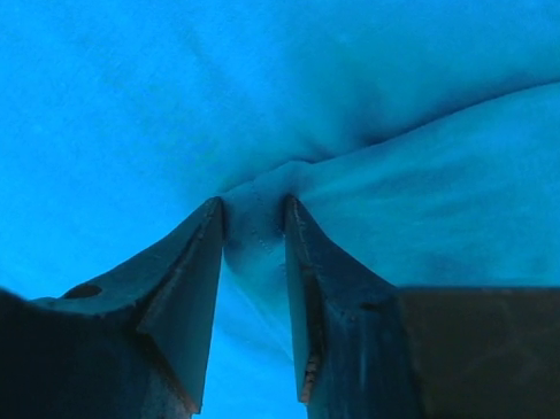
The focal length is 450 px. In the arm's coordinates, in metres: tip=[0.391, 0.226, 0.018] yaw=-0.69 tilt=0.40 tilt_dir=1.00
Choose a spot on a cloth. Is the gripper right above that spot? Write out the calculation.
Cloth: pixel (396, 52)
Going straight down, the gripper lands at: (252, 208)
Offset right in the picture ≈ 0.039 m
Offset up in the picture ≈ 0.053 m
Picture right, in the arm's axes = (cos(yaw), sin(yaw)) = (cos(-0.69), sin(-0.69)) = (0.771, -0.637)
Picture up, in the arm's axes = (-sin(yaw), cos(yaw)) = (0.637, 0.771)
Move = offset right × picture right + offset up × picture up = 0.039 × (0.771, -0.637) + 0.053 × (0.637, 0.771) = (0.064, 0.016) m
Target = tip + move = (0.391, 0.226) + (0.064, 0.016) = (0.455, 0.242) m
Distance to move = √(0.064² + 0.016²) = 0.066 m
Lined up (within 0.02 m)? 0.066 ≥ 0.02, so no
